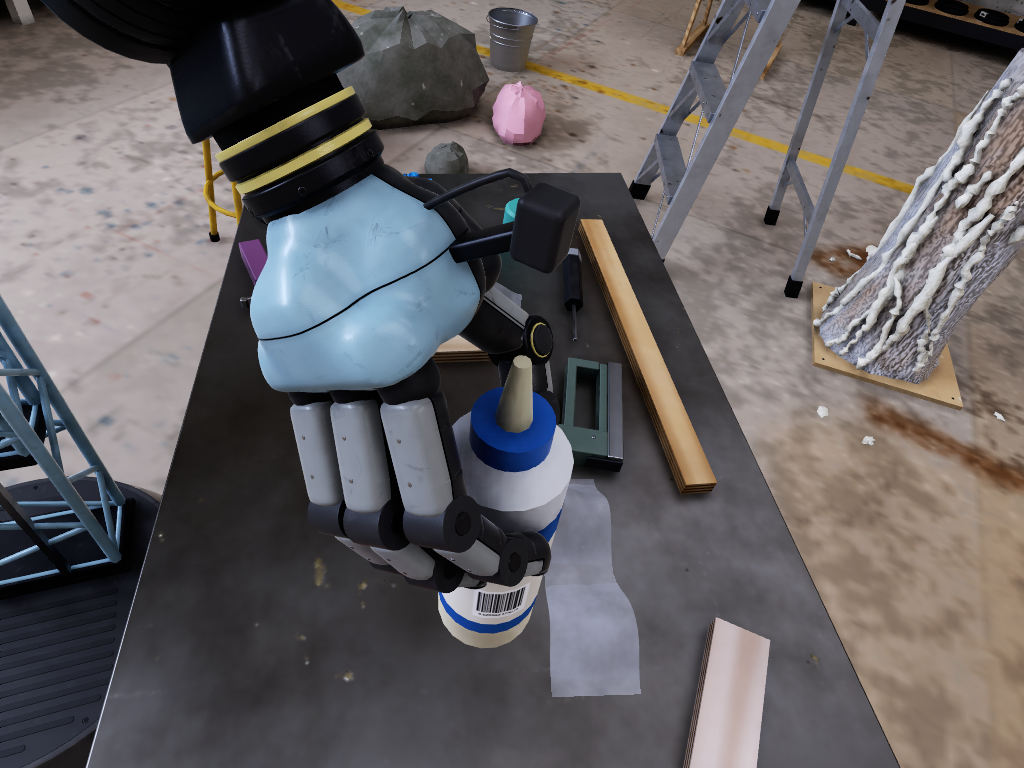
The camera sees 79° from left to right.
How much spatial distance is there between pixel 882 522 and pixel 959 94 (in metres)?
4.044

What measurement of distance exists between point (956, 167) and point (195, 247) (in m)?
2.435

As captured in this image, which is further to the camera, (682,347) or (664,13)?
(664,13)

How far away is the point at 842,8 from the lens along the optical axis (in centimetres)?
210.5

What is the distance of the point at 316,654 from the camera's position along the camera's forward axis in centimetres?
52.6

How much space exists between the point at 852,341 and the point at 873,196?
4.543 ft

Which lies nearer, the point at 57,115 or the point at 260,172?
the point at 260,172

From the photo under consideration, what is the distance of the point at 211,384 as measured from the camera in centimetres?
70.6

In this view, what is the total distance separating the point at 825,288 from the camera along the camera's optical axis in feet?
8.134

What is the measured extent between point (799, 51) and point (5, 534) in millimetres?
5243

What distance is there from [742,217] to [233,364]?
2.589m

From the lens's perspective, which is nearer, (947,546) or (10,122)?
(947,546)

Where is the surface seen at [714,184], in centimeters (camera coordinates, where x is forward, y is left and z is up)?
(298.6, -96.8, 95.4)

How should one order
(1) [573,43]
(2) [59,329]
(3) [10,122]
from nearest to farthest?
(2) [59,329]
(3) [10,122]
(1) [573,43]

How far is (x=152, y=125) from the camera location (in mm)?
2709

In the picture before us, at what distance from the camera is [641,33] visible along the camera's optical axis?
4.338m

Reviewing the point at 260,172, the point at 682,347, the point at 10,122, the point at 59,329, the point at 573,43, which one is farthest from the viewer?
the point at 573,43

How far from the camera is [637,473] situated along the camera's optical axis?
0.696 metres

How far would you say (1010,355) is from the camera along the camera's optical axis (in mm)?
2363

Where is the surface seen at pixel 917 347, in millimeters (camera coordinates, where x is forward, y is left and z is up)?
(2065, -1341, 121)

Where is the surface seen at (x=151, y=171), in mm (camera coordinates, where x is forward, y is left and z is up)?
(2474, 1429, 842)

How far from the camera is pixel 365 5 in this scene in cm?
403.2

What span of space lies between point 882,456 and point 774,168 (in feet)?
6.003
